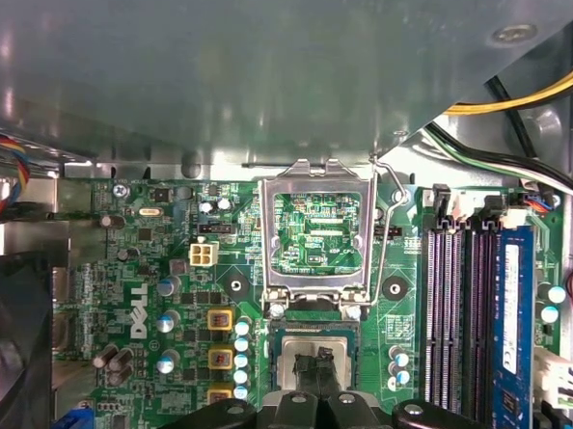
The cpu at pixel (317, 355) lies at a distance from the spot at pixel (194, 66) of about 14.2 centimeters.
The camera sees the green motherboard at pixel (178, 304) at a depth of 18.3 centimeters.
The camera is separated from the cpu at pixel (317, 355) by 17.3 centimeters.
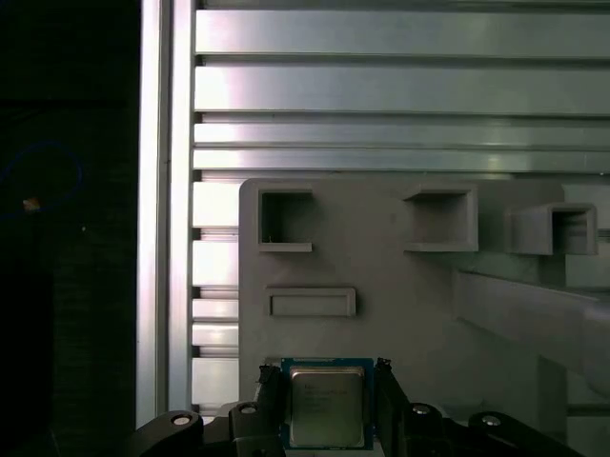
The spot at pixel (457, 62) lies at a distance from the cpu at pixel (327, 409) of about 24.1 centimeters.
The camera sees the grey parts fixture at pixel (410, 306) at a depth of 25.0 centimeters.
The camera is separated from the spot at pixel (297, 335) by 24.9 centimeters.
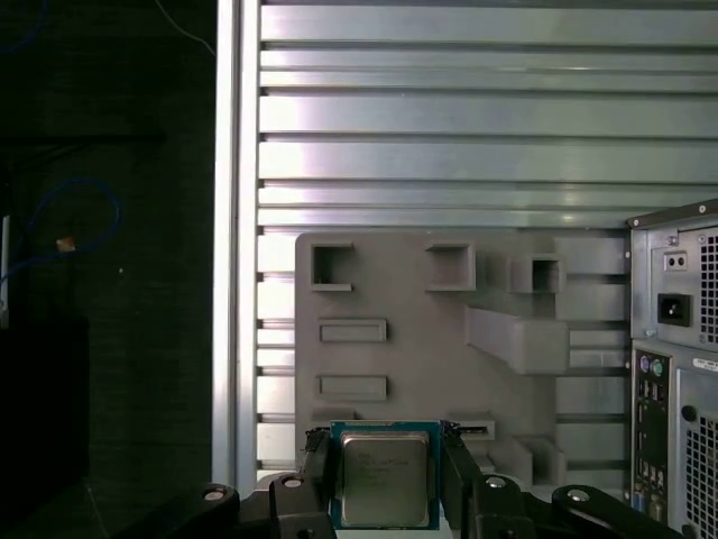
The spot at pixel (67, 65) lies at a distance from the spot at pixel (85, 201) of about 39.3 centimeters.
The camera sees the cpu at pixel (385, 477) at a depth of 14.2 centimeters.
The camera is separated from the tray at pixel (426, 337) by 37.0 centimeters.
